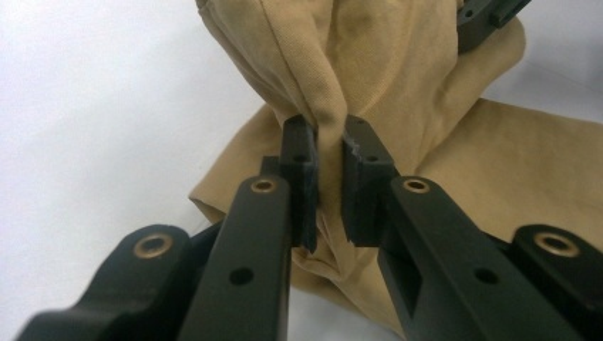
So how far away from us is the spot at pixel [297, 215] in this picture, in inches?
3.2 inches
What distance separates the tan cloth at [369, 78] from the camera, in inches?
4.1 inches
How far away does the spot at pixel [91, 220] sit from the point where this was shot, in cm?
15.3 centimetres
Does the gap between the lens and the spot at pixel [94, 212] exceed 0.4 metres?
No
